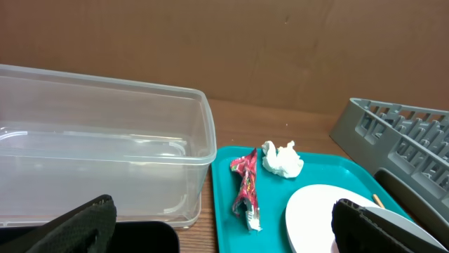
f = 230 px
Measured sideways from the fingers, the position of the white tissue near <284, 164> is 0.099 m right.
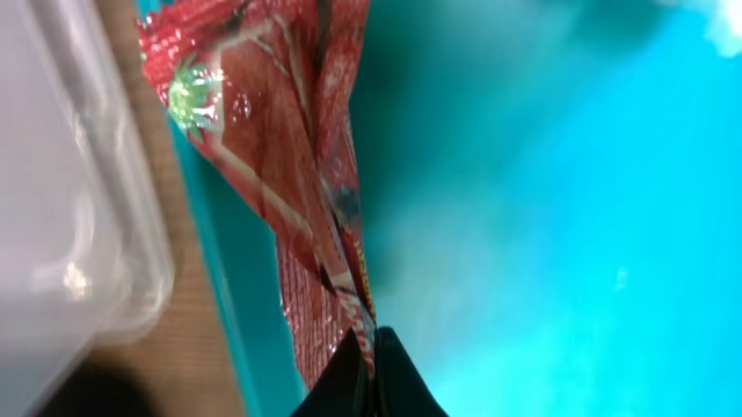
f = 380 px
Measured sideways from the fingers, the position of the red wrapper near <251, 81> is 0.022 m left.
